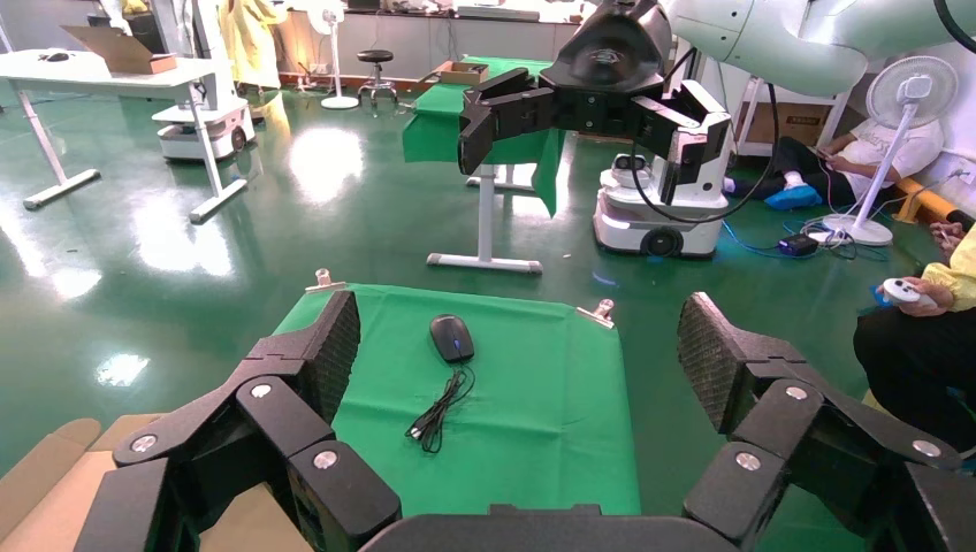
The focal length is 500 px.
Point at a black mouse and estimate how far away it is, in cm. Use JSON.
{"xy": [449, 330], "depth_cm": 81.8}
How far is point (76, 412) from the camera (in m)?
1.656
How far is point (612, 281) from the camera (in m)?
2.325
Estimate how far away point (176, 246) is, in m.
2.539
